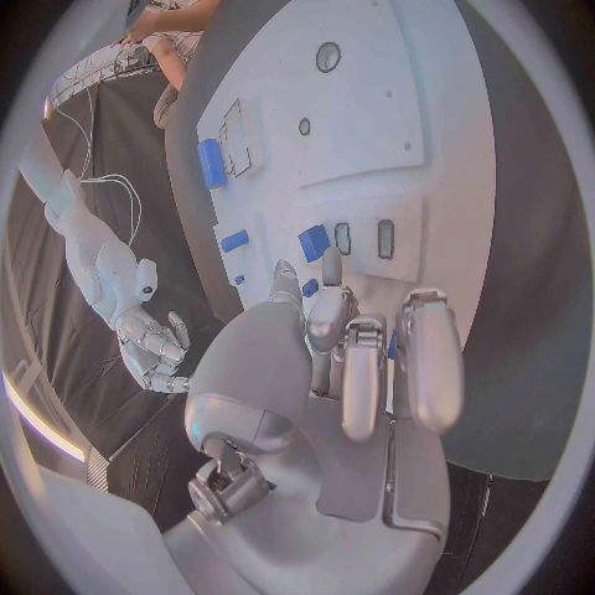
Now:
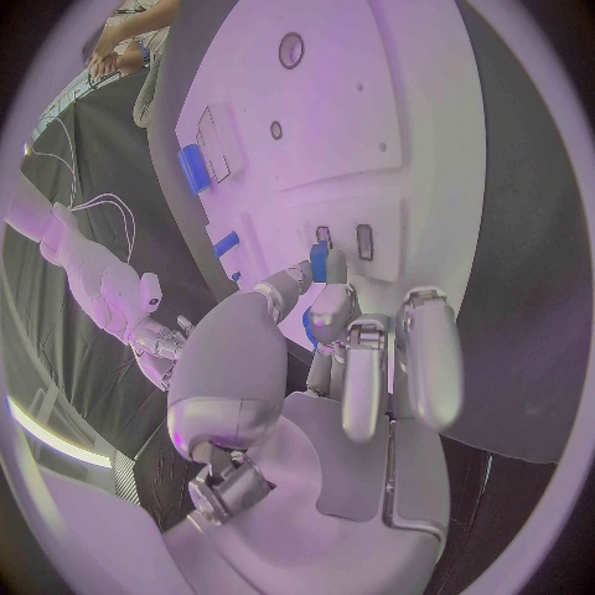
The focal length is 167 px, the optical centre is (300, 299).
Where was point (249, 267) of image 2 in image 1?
[256, 268]
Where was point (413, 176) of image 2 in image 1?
[433, 176]
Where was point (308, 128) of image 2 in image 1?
[336, 126]
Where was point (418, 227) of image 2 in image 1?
[437, 226]
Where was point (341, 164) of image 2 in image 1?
[367, 160]
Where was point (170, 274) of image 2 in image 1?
[168, 278]
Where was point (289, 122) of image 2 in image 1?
[318, 120]
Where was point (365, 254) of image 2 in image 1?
[384, 253]
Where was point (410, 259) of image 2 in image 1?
[429, 259]
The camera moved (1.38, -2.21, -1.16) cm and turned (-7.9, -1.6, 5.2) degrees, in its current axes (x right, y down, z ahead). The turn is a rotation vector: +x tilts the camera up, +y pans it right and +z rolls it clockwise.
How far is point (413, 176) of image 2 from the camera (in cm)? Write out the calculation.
Match in image 1: (433, 176)
Lens distortion: too large to triangulate
Depth ≈ 7.5 cm
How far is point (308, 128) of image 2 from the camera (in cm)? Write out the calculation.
Match in image 1: (336, 126)
Lens distortion: too large to triangulate
Depth ≈ 9.2 cm
